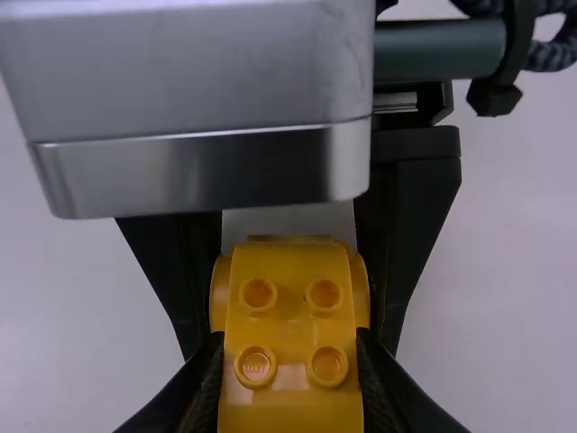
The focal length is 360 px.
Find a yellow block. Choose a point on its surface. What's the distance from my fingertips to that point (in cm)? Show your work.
Where the fingertips would meet: at (292, 350), depth ≈ 9.5 cm
Yellow block: at (295, 293), depth ≈ 9.2 cm
Forward = object depth - fingertip depth = 9.2 - 9.5 = -0.3 cm
Right of the fingertips ≈ 0.1 cm
Down from the fingertips ≈ -1.6 cm
Total distance = √(forward² + right² + down²) = √((-0.3)² + 0.1² + (-1.6)²) = 1.6 cm
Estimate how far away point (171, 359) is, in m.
0.14
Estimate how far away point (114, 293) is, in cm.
15.8
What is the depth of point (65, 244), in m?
0.17
